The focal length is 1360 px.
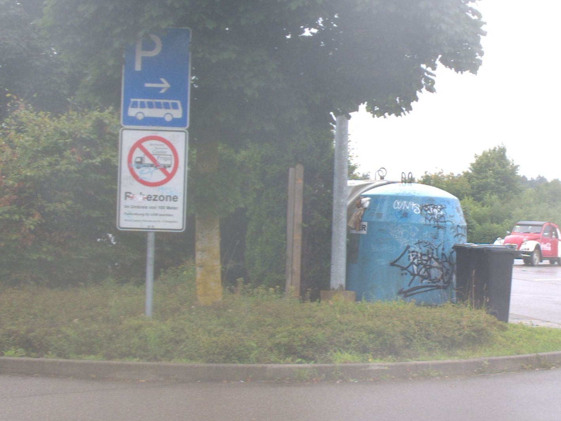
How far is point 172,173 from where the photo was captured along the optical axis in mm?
11980

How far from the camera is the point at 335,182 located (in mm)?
16940

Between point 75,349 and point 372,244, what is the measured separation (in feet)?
19.6

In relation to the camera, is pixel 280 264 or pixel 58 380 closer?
pixel 58 380

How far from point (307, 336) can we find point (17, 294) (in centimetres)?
448

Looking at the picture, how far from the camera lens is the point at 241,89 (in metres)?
12.0

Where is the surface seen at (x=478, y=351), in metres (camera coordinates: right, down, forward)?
(1.82, 1.29, 12.43)

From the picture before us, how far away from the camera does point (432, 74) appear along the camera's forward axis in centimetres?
1237

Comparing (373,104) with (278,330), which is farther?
(373,104)

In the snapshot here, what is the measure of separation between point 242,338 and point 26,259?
5264 mm

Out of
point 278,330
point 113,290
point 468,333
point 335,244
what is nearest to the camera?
point 278,330

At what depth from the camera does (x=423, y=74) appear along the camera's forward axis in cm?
1226

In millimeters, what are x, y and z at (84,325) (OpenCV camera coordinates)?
(-1688, 983, 11678)

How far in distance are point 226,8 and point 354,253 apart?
5429mm

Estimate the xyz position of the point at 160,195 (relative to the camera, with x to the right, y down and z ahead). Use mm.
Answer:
(-1055, -127, 11977)

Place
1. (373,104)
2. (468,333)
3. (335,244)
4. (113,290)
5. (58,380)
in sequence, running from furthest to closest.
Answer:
(335,244)
(113,290)
(373,104)
(468,333)
(58,380)

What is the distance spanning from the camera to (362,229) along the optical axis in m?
16.8

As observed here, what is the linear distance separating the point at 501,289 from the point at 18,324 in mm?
6035

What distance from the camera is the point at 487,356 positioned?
12280mm

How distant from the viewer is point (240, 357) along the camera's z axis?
11.2 m

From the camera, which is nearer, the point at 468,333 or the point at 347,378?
the point at 347,378

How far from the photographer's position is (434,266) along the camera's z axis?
648 inches

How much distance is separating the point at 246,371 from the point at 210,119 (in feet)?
8.20
